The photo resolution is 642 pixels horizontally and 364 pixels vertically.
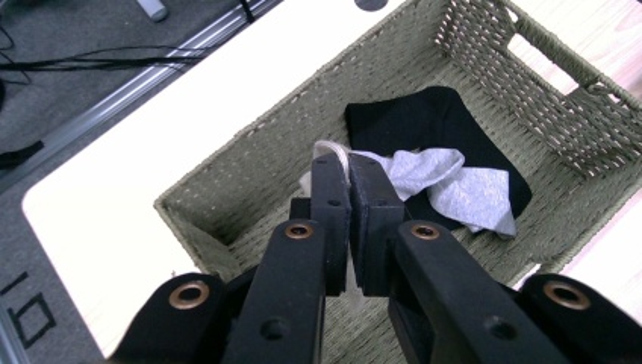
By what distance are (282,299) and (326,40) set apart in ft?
1.501

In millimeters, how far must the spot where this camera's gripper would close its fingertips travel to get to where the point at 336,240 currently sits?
28

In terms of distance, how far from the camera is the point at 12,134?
118.3 centimetres

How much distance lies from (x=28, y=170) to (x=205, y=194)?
47.58 inches

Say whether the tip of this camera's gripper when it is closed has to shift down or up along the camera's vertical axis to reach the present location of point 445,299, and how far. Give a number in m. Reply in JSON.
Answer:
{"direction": "down", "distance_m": 0.018}

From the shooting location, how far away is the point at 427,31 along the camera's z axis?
39.8cm

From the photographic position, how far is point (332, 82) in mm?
337

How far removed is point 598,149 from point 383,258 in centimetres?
37.3

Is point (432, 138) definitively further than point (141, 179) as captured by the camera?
No

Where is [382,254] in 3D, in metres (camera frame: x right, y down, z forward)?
(0.016, 0.019, 0.087)

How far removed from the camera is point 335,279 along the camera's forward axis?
87 millimetres

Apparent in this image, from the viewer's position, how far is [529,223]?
37.0cm

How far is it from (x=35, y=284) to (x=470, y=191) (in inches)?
50.77

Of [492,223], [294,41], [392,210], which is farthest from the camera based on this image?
[294,41]

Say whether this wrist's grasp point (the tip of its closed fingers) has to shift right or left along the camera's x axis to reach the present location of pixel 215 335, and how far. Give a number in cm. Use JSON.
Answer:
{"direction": "left", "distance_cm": 2.8}

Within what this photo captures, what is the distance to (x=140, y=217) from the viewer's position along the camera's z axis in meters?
0.408

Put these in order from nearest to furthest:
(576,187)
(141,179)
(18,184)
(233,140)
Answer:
(233,140) < (576,187) < (141,179) < (18,184)

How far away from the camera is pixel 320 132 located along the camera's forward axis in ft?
1.343

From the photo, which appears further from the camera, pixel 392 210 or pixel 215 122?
pixel 215 122

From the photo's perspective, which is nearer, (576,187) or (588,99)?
(588,99)

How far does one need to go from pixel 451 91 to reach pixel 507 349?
0.413 metres

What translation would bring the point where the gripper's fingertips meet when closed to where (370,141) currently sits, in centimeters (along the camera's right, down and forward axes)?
(5.0, -5.1, 28.7)

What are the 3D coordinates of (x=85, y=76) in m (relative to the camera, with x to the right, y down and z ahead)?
(-0.890, -0.399, 1.231)

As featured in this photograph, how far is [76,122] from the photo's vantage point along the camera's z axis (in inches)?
46.24

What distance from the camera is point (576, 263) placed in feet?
1.189

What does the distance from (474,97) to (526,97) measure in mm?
60

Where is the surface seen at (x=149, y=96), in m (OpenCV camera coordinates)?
(-0.622, -0.311, 1.183)
